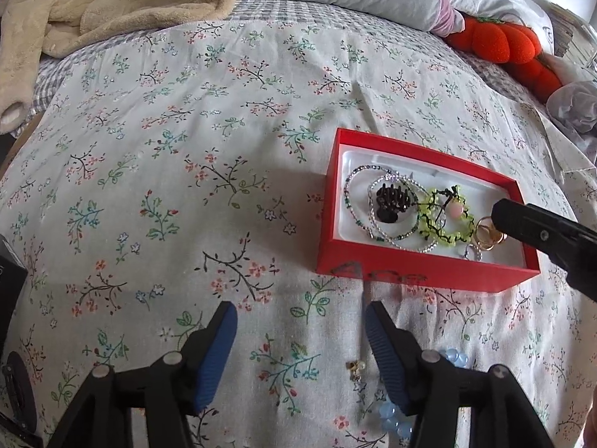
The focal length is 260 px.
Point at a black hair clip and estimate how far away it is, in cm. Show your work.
Position in the image: (391, 200)
Edges: (391, 223), (394, 187)
Size in pixels = sqrt((394 - 391)^2 + (223 - 187)^2) = 36 px
Physical size: about 2.4 cm
Depth = focal length * physical size / size in pixels = 260 * 2.4 / 36 = 17.3 cm
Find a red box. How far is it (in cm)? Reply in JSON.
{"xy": [339, 257], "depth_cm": 15.3}
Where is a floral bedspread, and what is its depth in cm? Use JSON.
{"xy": [164, 190], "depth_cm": 19.6}
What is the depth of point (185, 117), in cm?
23.9
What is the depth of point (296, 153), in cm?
22.4
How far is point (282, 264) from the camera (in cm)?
18.7
